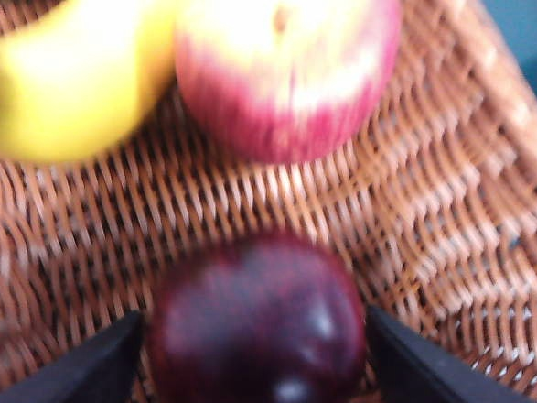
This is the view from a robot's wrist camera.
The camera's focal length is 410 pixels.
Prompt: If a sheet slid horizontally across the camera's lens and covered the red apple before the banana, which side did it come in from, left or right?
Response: right

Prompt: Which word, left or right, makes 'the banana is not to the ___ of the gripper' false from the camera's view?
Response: left

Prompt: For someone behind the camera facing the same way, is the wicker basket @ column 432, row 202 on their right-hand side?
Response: yes

